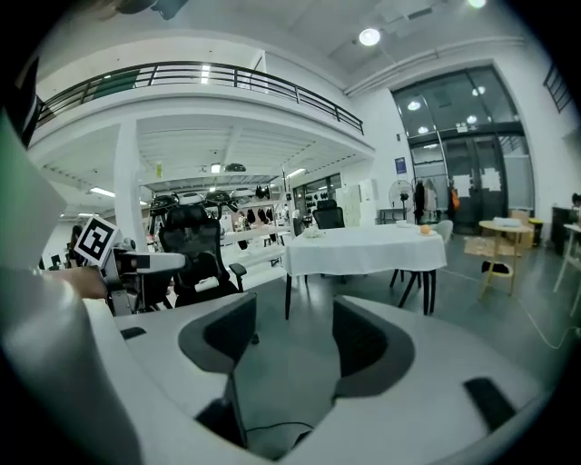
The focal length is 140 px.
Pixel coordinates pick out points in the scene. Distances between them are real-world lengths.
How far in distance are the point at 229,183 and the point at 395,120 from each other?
4652 mm

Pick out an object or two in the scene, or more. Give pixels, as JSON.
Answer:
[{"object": "black cable", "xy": [289, 422]}]

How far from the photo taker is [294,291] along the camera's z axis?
5.309 ft

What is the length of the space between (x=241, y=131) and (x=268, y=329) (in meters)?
2.728

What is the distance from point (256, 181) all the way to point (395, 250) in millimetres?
2337

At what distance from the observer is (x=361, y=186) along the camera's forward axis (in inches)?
150.30

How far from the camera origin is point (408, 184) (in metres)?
2.852

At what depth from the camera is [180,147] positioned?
78.82 inches

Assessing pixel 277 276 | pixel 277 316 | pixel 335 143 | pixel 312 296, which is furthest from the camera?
pixel 335 143

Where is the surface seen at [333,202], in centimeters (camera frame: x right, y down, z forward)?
(68.3, -45.1, 218.7)

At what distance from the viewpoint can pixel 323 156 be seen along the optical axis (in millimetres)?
4032

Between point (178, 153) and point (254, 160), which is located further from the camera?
point (254, 160)

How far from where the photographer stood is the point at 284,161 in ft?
13.333

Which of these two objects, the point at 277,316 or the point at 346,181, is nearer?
the point at 277,316

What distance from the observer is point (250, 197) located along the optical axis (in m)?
1.754

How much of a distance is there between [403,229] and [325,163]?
4445 millimetres

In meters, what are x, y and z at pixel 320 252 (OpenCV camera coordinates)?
(0.190, 0.150, 0.921)

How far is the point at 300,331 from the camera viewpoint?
3.246 ft
